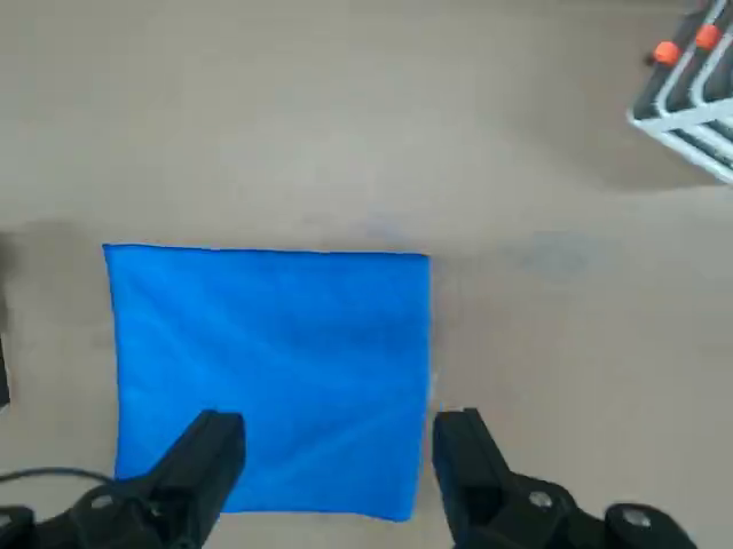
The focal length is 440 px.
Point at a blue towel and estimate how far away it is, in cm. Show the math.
Position in the image: (306, 342)
Edge pixels: (118, 377), (427, 387)
Size in the image = √((427 - 118)² + (387 - 377)²) = 309 px
Actual size ≈ 38.4 cm
Depth = focal length × actual size / size in the image = 440 × 38.4 / 309 = 54.7 cm
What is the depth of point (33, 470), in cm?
56.7
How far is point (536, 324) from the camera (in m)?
0.550
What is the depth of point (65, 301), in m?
0.529
